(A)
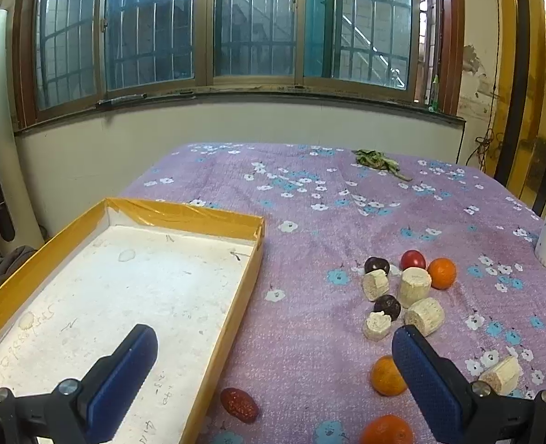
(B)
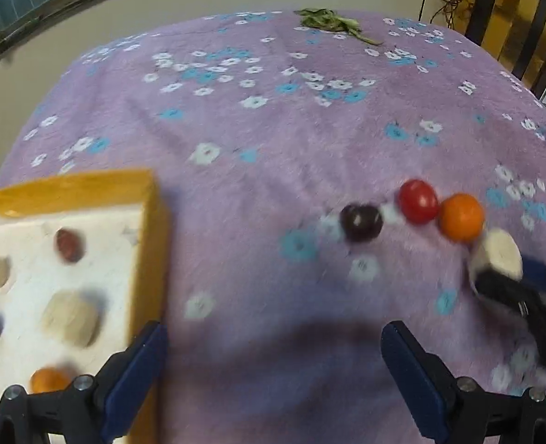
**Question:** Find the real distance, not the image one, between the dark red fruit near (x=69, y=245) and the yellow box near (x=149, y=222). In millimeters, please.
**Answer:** Roughly 80 mm.

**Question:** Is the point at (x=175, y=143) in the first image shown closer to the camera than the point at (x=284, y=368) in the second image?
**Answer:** No.

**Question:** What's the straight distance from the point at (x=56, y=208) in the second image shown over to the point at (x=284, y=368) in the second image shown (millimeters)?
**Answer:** Roughly 208 mm.

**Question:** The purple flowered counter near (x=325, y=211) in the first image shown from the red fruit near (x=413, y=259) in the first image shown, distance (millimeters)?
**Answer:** Roughly 163 mm.

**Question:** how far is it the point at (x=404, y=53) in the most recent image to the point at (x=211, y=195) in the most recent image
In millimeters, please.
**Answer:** Roughly 384 mm.

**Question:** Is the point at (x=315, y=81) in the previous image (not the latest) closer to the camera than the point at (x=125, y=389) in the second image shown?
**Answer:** No.

